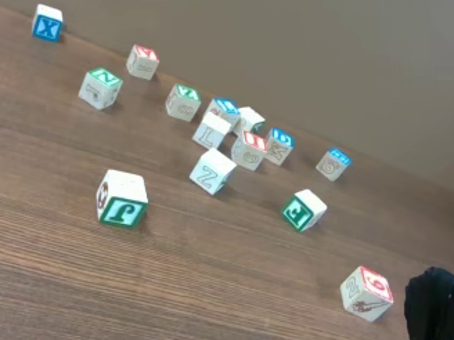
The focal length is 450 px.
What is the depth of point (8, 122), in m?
0.39
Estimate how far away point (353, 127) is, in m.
0.71
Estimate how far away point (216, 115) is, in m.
0.51
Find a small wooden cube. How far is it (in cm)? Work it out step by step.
Position in the image: (364, 290)
Opposite edges: (350, 311), (383, 278)
Size in pixels = sqrt((383 - 350)^2 + (311 - 278)^2) = 47 px
True size: about 4.2 cm
Distance = focal length * true size / size in pixels = 450 * 4.2 / 47 = 40.2 cm
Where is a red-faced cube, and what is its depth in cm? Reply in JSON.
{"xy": [248, 148], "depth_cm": 50.6}
